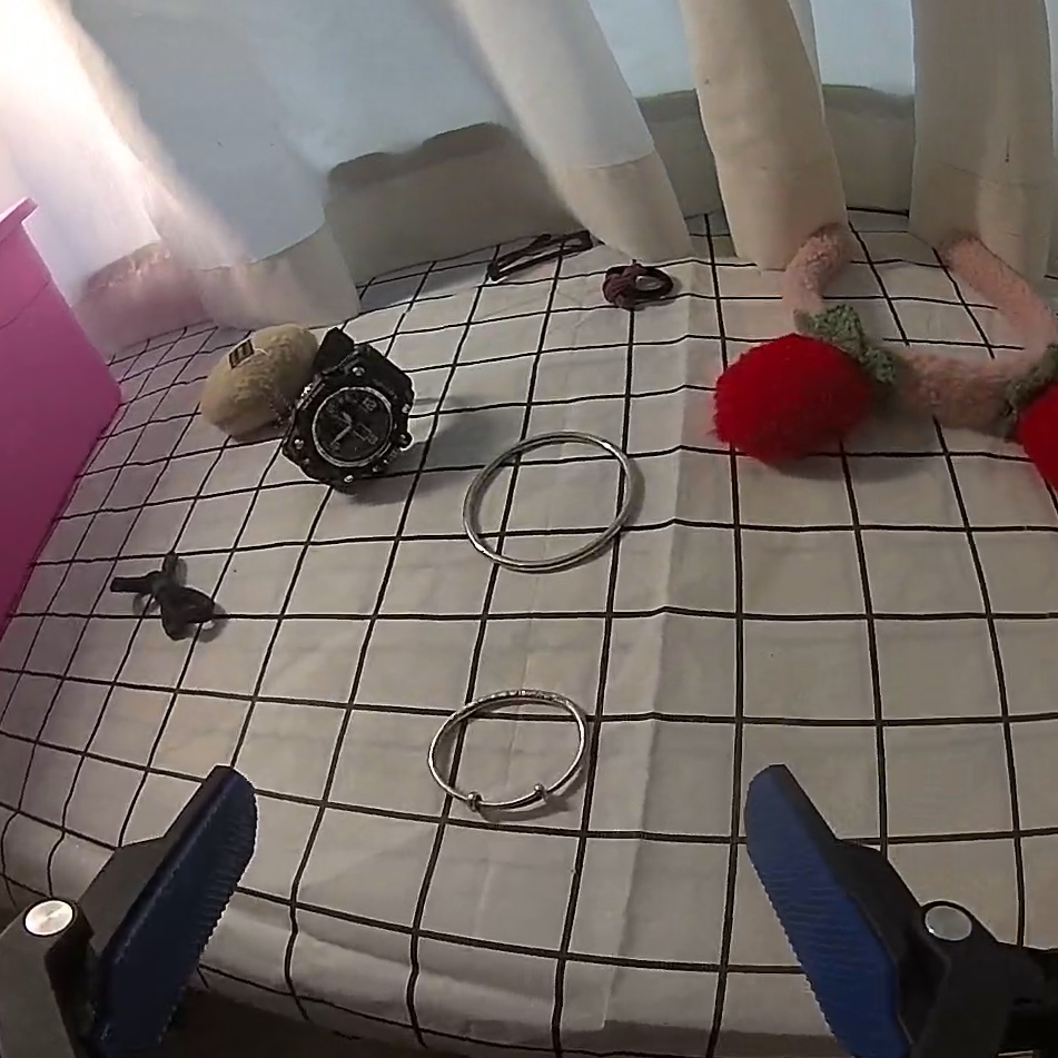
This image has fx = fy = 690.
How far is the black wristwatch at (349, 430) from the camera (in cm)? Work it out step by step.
Real span ≈ 6.5 cm
Edges: (328, 484), (381, 354)
Apparent span = √((381 − 328)² + (484 − 354)²) = 140 px
Distance from the camera = focal length × real span ÷ apparent span = 690 × 6.5 ÷ 140 = 32.0 cm
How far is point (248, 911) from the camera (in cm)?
21.8
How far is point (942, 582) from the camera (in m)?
0.211
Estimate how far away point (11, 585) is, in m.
0.364
